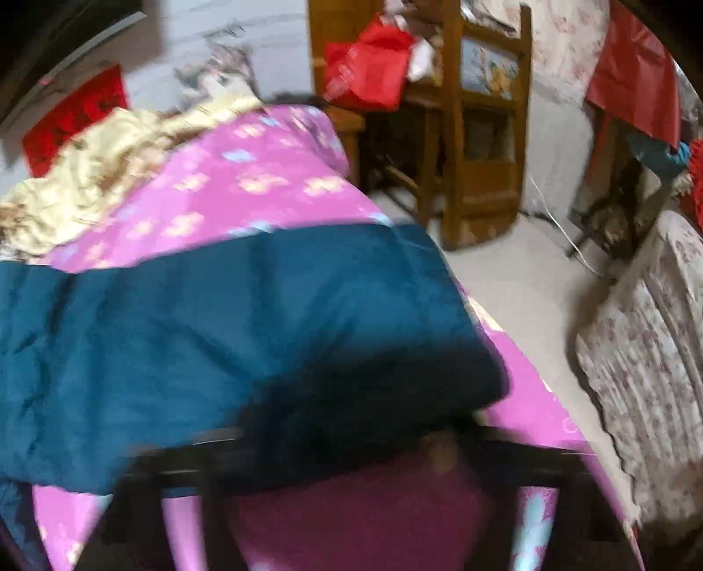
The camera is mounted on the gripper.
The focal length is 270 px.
Does the blue sleeve seen at (307, 333) or the wooden chair seen at (478, 145) sit farther from the camera?
Answer: the wooden chair
Which is nearest the camera out of the spot at pixel (557, 385) and the spot at pixel (473, 499)?
Answer: the spot at pixel (473, 499)
Given 0.053 m, is the spot at pixel (388, 520) nearer the camera than that? (Y/N)
Answer: N
Is the separation between the spot at pixel (431, 512) and the camera under 0.2 m? (Y/N)
Answer: Y
Which is more close to camera, the spot at pixel (385, 277) or the spot at pixel (487, 211)?
Answer: the spot at pixel (385, 277)
I'm wondering how far the wooden chair seen at (478, 145) is from the blue sleeve seen at (307, 333).
Answer: approximately 0.919 m
Camera-to-spot at pixel (491, 234) range?
Answer: approximately 0.864 m
distance from the spot at pixel (491, 234) to the spot at pixel (557, 385)?
Answer: approximately 0.567 m
